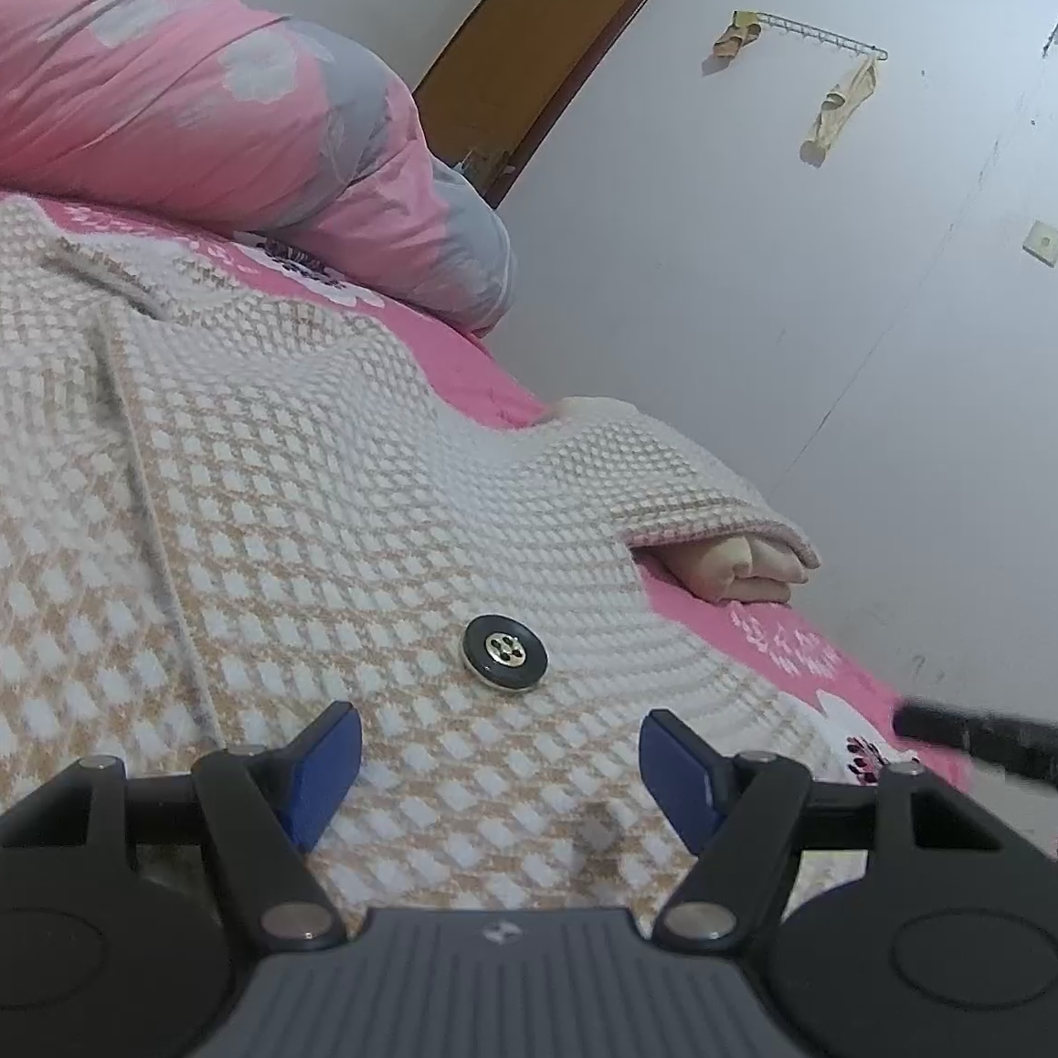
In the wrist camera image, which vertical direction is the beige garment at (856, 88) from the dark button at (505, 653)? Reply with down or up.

up

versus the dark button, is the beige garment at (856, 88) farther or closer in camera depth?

farther

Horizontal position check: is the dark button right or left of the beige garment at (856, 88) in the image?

left

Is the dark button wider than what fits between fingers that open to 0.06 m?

nope

